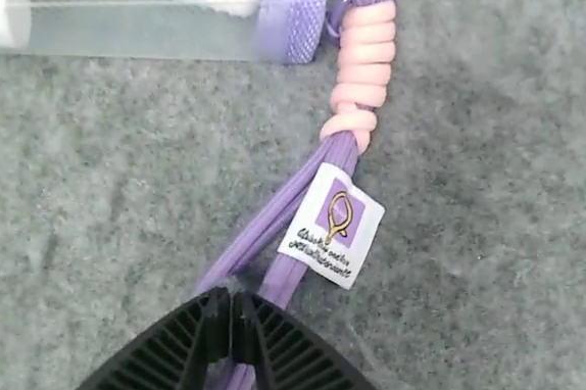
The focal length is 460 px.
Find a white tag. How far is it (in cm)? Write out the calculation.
Pixel: (333, 228)
Edges: (313, 270), (356, 187)
Apparent size = sqrt((356 - 313)^2 + (270 - 187)^2) = 93 px
Actual size: about 2.9 cm
Depth = focal length * actual size / apparent size = 460 * 2.9 / 93 = 14.3 cm
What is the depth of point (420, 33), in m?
0.15
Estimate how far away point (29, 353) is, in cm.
13.0
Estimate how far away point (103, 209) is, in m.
0.14
